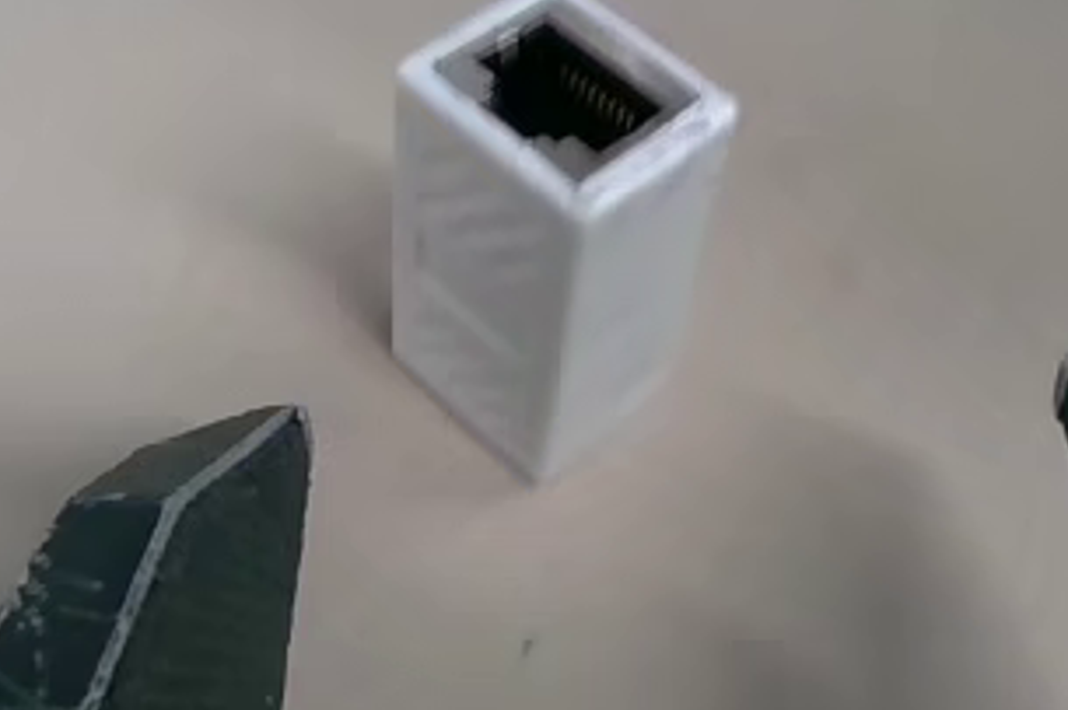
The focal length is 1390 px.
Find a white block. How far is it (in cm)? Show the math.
Location: (565, 141)
Edge pixels: (397, 192), (694, 261)
Size in pixels = √((694 - 397)² + (261 - 192)²) = 305 px
True size ≈ 2.3 cm
Distance = focal length × true size / size in pixels = 1390 × 2.3 / 305 = 10.5 cm
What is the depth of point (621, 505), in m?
0.12
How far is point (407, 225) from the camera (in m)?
0.11
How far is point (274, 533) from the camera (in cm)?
9.8
